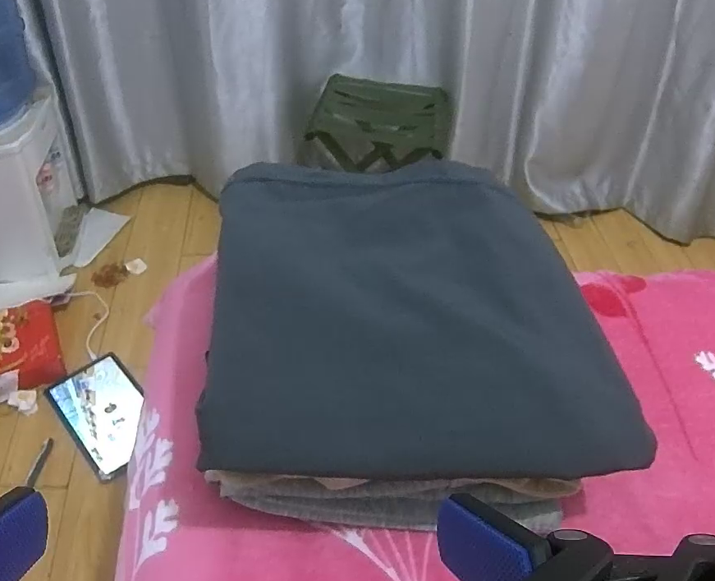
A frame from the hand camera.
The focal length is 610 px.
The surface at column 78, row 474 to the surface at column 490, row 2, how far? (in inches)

roughly 47 in

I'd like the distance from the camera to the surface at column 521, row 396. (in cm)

Somewhere near 35 cm.

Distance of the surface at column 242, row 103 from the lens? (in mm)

Around 1278 mm.

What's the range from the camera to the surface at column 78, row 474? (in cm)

That's 89 cm.

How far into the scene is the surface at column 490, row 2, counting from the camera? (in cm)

That's 117 cm.

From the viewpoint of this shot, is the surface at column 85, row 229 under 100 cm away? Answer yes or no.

No

